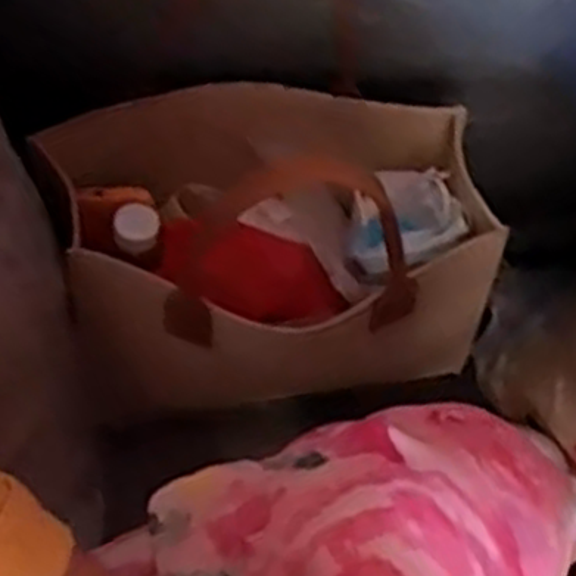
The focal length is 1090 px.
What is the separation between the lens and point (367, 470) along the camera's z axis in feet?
1.325

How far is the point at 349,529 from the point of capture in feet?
1.293

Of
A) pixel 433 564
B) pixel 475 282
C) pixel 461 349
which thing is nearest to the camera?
pixel 433 564

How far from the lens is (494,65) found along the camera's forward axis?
0.838 m

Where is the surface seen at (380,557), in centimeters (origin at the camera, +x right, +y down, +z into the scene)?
(3.3, 9.6, 38.5)

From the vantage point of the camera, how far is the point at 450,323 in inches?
32.65

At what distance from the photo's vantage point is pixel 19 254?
0.700m

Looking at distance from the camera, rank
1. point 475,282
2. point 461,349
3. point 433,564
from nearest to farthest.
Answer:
1. point 433,564
2. point 475,282
3. point 461,349

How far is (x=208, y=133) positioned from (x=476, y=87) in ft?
0.706

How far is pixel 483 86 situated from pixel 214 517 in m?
0.529

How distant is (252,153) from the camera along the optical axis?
0.848m

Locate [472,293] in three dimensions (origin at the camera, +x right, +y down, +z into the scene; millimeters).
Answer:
(136, 4, 801)

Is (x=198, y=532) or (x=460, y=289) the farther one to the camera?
(x=460, y=289)

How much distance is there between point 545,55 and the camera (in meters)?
0.832

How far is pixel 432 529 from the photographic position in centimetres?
38.9

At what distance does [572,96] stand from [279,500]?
1.839ft

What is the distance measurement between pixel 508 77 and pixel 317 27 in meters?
0.163

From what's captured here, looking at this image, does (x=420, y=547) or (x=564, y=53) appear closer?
(x=420, y=547)

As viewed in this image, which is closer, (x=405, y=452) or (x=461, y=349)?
(x=405, y=452)

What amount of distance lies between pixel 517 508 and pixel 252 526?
100 millimetres

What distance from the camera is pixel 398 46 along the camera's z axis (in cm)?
81.8

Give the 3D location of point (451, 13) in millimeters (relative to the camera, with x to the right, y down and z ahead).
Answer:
(119, -200, 791)

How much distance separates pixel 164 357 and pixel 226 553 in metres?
0.386
